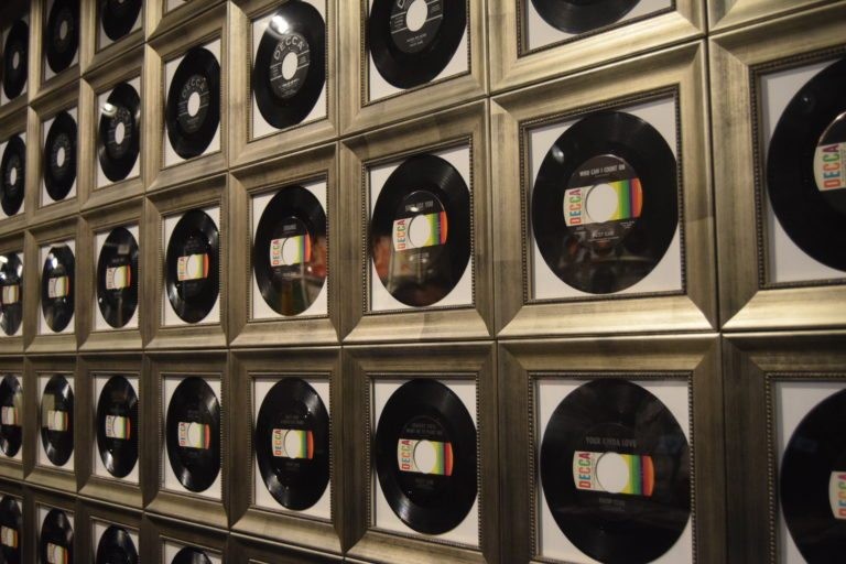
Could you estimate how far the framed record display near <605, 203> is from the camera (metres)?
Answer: ~1.108 metres.
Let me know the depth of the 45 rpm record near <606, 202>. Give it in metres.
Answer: ~1.108 metres.
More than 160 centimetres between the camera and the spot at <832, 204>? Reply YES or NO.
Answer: NO.
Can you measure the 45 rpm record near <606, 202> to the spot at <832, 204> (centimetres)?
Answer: ~21.2 centimetres.
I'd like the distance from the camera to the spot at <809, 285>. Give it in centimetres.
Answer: ~98.9 centimetres.
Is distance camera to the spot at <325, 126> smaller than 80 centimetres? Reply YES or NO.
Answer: NO.
